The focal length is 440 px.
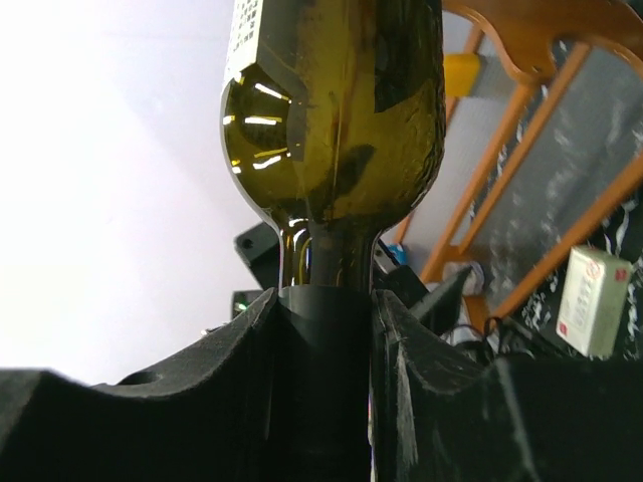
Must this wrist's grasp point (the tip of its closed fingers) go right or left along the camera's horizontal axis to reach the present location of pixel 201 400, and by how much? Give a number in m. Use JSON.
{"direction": "left", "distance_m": 0.020}

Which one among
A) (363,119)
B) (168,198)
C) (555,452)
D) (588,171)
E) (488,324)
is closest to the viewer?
(555,452)

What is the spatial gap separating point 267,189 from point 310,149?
1.8cm

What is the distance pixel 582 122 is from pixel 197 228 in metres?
0.64

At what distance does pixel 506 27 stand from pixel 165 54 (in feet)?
1.90

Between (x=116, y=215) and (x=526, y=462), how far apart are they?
0.86m

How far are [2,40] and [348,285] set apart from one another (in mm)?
863

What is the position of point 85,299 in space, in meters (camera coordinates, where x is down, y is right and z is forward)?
(0.110, -0.437, 0.836)

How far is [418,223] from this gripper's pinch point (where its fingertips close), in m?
0.56

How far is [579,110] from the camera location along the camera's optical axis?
512mm

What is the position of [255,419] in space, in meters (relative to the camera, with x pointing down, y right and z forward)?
(0.042, -0.015, 0.103)

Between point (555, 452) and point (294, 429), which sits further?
point (294, 429)

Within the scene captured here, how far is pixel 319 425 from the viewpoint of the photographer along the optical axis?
11.9 centimetres

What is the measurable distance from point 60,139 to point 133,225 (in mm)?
183

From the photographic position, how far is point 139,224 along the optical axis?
0.81 metres

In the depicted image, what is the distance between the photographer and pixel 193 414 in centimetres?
6.0

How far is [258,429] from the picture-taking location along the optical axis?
0.349ft

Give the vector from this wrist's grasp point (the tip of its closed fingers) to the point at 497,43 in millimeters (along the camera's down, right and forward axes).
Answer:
(-194, 154, 227)

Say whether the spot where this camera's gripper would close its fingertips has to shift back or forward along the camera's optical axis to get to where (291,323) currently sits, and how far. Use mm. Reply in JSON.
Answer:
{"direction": "back", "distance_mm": 23}

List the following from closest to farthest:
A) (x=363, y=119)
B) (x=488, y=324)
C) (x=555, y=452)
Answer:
(x=555, y=452), (x=363, y=119), (x=488, y=324)

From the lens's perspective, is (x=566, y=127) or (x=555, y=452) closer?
(x=555, y=452)

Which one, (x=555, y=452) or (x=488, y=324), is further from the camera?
(x=488, y=324)

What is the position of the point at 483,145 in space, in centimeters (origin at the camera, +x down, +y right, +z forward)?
(-10.4, 17.7, 46.4)

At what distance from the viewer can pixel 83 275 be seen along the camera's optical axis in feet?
2.71

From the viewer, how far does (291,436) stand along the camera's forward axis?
0.12 meters

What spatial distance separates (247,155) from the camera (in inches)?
4.88

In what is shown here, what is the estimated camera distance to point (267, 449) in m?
0.12
